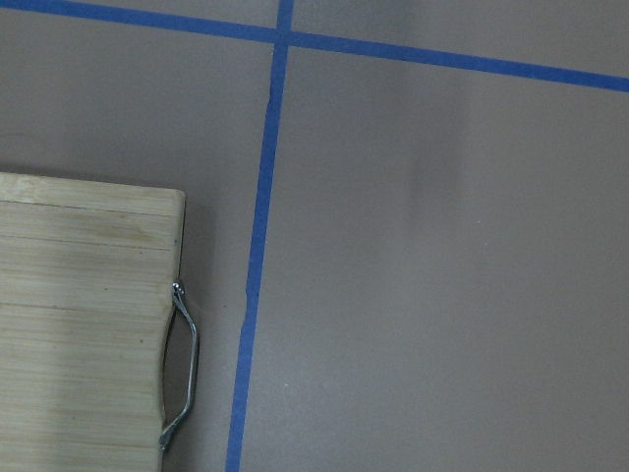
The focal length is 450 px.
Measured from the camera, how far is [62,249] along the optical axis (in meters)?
0.30

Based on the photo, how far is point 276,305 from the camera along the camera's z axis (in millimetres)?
331

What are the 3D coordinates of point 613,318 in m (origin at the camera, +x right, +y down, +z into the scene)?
(0.229, 0.064, 0.348)

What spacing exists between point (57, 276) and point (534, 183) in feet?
1.13

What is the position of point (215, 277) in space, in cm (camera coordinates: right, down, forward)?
(-7.2, 3.1, 32.7)

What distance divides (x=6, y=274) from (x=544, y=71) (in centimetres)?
40.6

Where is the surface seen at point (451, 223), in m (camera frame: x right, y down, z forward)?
(0.101, -0.008, 0.338)

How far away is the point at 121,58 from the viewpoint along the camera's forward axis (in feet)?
1.04

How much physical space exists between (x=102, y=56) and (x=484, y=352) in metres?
0.35

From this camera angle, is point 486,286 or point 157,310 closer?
point 157,310

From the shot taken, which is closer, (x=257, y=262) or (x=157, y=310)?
(x=157, y=310)

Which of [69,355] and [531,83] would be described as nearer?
[69,355]

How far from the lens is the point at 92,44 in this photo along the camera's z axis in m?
0.32

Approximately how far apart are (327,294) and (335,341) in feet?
0.12

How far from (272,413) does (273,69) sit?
9.82 inches

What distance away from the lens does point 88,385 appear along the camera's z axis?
0.30 metres

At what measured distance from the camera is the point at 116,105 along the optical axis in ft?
1.05

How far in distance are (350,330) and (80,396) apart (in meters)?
0.19

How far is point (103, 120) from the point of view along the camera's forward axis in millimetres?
319

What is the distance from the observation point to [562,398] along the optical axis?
1.139ft

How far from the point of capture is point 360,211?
0.33 metres
